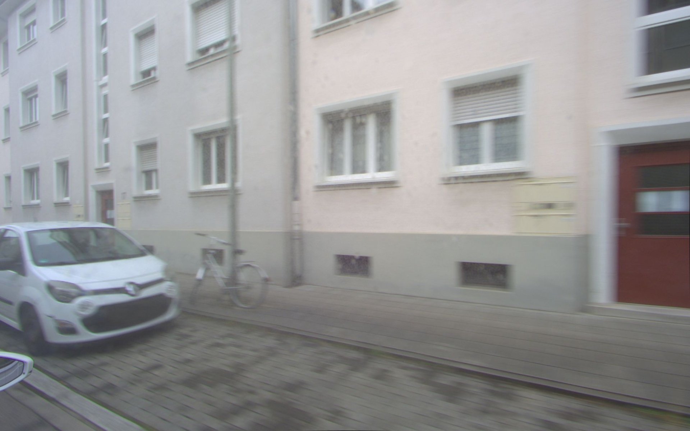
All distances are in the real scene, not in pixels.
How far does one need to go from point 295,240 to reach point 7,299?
4406 mm

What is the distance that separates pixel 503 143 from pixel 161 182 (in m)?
8.45

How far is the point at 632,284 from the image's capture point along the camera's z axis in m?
4.89

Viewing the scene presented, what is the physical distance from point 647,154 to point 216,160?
27.2 ft

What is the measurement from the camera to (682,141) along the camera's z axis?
4.58 m

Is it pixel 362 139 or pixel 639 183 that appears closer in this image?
pixel 639 183

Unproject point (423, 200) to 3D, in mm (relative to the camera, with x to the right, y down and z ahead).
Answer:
(1360, -354, 6128)

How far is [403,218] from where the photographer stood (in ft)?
20.8

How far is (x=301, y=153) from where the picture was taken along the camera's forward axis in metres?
7.53

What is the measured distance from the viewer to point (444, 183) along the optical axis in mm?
5906

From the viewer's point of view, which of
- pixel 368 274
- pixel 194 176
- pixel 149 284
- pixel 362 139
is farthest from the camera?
pixel 194 176

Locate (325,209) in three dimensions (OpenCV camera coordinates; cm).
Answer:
(-40, -24, 720)

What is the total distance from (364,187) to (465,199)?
1.88 metres

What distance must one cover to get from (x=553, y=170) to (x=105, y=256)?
650 centimetres

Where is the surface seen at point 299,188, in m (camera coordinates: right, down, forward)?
(-0.98, -0.69, 7.53)

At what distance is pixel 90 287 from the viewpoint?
13.3ft

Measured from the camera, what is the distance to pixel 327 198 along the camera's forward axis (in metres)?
7.18

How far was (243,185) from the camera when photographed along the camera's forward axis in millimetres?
7935

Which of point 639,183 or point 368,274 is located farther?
point 368,274

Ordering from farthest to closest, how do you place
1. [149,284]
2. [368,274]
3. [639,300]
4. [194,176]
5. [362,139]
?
[194,176] > [362,139] > [368,274] > [639,300] > [149,284]

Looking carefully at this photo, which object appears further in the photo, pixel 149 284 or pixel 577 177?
pixel 577 177

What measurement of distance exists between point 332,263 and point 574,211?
4166 mm

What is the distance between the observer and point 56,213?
13.2m
